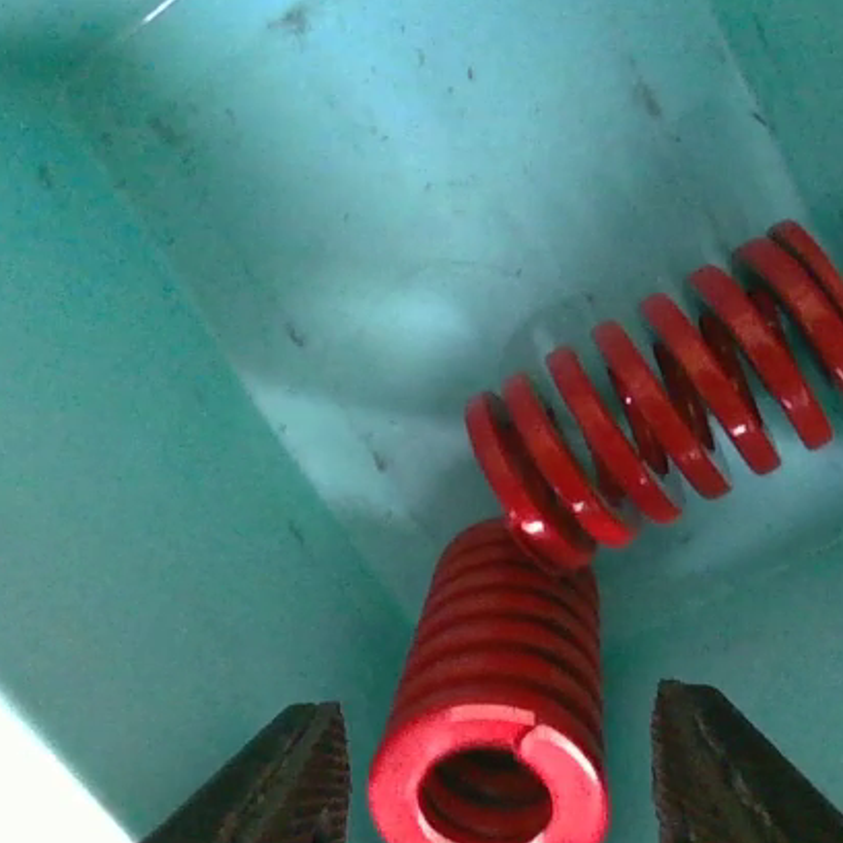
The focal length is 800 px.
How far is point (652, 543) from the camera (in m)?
0.134
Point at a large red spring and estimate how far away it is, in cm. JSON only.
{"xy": [487, 776], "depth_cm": 10.8}
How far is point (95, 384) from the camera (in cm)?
10.2
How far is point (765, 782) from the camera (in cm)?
6.6
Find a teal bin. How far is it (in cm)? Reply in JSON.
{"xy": [188, 240], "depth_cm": 12.6}
